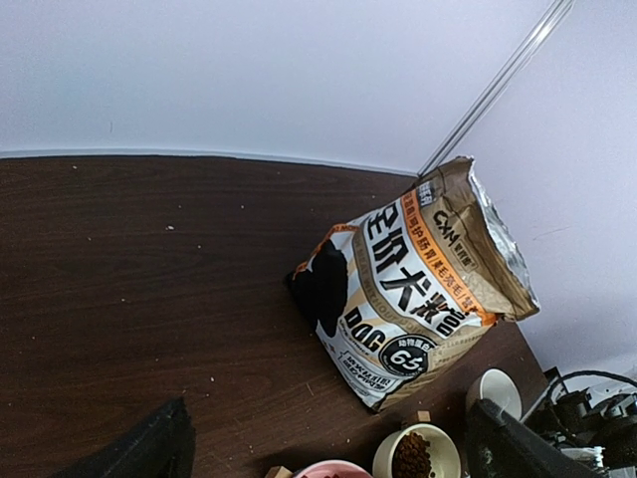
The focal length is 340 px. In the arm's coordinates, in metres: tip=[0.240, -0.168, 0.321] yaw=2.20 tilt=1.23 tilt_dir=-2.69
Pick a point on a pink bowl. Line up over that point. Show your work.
Pink bowl: at (330, 467)
Going straight down, the gripper lands at: (204, 473)
Error right in the image ~ 0.135 m
Error up in the image ~ 0.022 m
Image right, in the arm's axes = (cos(yaw), sin(yaw)) = (cos(2.20), sin(2.20)) = (-0.589, 0.808)
Image up, in the arm's axes = (-sin(yaw), cos(yaw)) = (-0.808, -0.589)
Move = error right * image right + error up * image up = 0.135 * (-0.589, 0.808) + 0.022 * (-0.808, -0.589) = (-0.097, 0.096) m
New position = tip + move = (0.240, -0.168) + (-0.097, 0.096) = (0.143, -0.072) m
Length of the move = sqrt((-0.097)**2 + 0.096**2) = 0.136 m
Already lined up (within 0.02 m)? 0.136 >= 0.02, so no
